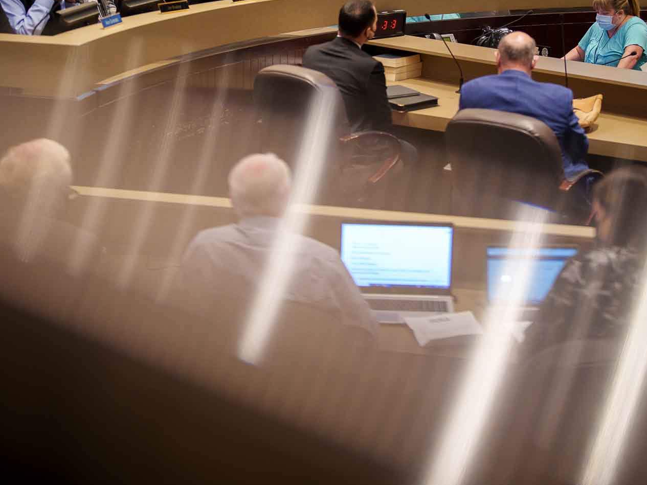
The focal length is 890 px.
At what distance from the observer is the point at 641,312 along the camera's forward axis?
2.08 m

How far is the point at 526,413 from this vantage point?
1.90 m

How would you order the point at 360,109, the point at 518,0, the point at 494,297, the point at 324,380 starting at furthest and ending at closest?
the point at 518,0 > the point at 360,109 > the point at 494,297 > the point at 324,380

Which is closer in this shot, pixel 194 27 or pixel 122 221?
pixel 122 221

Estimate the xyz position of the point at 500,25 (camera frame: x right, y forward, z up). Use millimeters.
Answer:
(1054, 5242, 1291)

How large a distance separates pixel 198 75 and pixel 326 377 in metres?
2.09

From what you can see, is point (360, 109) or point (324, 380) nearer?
point (324, 380)

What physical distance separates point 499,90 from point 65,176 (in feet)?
5.53

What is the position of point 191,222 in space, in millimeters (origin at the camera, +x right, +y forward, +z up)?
(-370, 2497, 58)

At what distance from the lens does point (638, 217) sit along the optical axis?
2216 mm

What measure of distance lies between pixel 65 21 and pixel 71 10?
0.20 feet

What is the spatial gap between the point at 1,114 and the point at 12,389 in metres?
1.26

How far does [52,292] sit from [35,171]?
0.38 metres

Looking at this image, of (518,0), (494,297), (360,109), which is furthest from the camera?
(518,0)

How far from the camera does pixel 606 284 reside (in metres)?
2.13

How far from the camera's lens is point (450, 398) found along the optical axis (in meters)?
2.23

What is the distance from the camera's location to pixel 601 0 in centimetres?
448

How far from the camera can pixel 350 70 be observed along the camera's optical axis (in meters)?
3.52

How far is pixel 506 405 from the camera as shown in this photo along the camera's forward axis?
204 centimetres

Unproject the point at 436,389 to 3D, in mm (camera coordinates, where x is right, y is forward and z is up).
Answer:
(286, 2267, -372)

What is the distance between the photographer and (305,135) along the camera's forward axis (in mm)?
3268

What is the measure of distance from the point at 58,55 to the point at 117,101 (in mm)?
340
